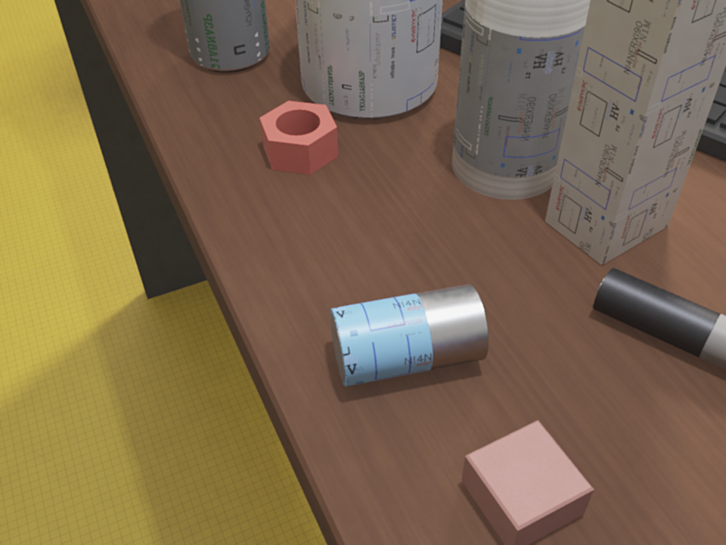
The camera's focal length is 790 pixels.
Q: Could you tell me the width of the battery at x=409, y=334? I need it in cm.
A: 3.2 cm.
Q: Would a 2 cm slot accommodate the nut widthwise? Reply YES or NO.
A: NO.
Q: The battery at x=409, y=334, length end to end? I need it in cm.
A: 6.3 cm.
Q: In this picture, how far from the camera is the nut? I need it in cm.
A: 42.4 cm.
